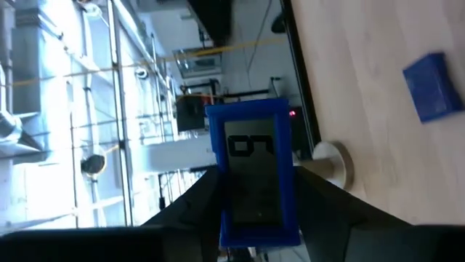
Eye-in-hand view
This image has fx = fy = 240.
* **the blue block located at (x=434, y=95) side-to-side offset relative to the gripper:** Right 17.7 centimetres.
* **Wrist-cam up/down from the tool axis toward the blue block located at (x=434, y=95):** Up.
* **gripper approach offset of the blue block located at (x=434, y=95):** 12.1 centimetres.
